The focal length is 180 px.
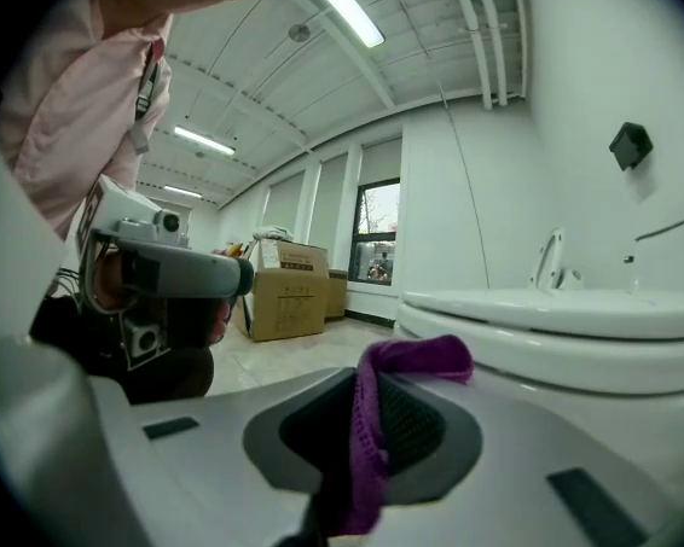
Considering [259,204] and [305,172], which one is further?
[259,204]

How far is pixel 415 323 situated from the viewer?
0.178 meters

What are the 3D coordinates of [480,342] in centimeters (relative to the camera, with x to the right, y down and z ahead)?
(10.0, 5.1, 10.5)

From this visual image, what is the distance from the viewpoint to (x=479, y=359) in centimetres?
10.4

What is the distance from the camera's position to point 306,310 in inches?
51.28

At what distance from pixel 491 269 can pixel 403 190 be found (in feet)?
4.144

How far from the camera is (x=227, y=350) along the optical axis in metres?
0.893

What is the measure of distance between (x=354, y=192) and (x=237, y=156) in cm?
317.6

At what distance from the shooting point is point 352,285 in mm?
2187

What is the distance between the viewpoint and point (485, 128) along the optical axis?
129.8 centimetres

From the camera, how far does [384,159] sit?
2290 mm

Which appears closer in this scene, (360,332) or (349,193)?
(360,332)

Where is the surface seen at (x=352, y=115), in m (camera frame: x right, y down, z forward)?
(0.093, -2.453, 2.309)

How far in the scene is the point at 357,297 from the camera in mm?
2127

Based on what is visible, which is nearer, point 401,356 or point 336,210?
point 401,356

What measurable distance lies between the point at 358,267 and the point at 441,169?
62.15 inches

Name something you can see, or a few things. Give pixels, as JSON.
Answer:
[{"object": "toilet bowl", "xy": [577, 331]}, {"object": "cloth", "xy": [365, 442]}]

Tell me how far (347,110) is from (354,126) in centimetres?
27.8
